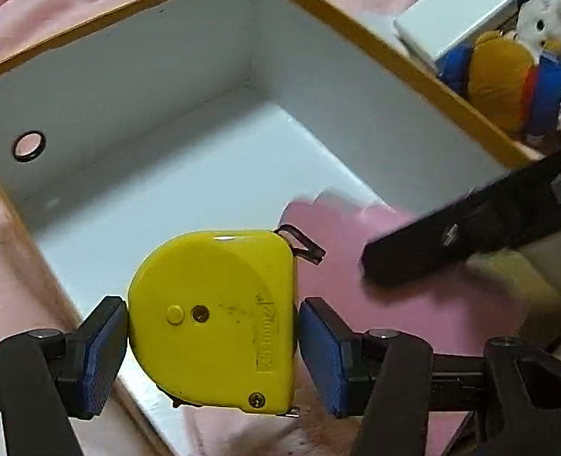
**Between the spot at pixel column 406, row 262 and the spot at pixel column 28, row 292, how far is it, in cm? Digits only.**
21.0

**Estimate depth: the spot at pixel column 28, row 292. Answer in cm. Digits only.**
28.6

**How distant is the spot at pixel column 335, row 381 from the spot at pixel column 150, row 82, in cm? Digits only.**
29.0

**Between the spot at pixel column 168, row 168 and the spot at pixel column 29, row 455, which is nearer the lens?**
spot at pixel column 29, row 455

**distance camera the spot at pixel column 41, row 294
Answer in cm. Digits only.**
28.6

**Estimate depth: the spot at pixel column 150, row 82. Answer in cm. Digits only.**
35.5

**How far away from the viewer does the spot at pixel column 406, row 262 sit, in cm? Digits only.**
17.8

